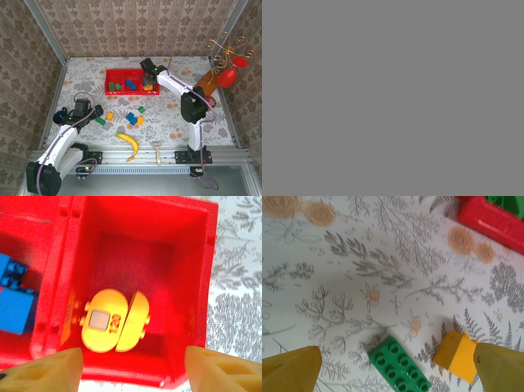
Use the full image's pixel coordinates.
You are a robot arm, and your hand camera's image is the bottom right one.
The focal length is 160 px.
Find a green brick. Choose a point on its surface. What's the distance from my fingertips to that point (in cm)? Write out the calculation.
Where the fingertips would meet: pixel (397, 352), depth ≈ 9.4 cm
Green brick: pixel (399, 369), depth ≈ 15.5 cm
Ahead = object depth - fingertip depth = 15.5 - 9.4 = 6.1 cm
Right of the fingertips ≈ 0.3 cm
Down from the fingertips ≈ 3.9 cm
Total distance = √(ahead² + right² + down²) = √(6.1² + 0.3² + 3.9²) = 7.2 cm
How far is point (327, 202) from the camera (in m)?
0.17
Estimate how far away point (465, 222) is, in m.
0.19
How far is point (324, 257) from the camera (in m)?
0.17
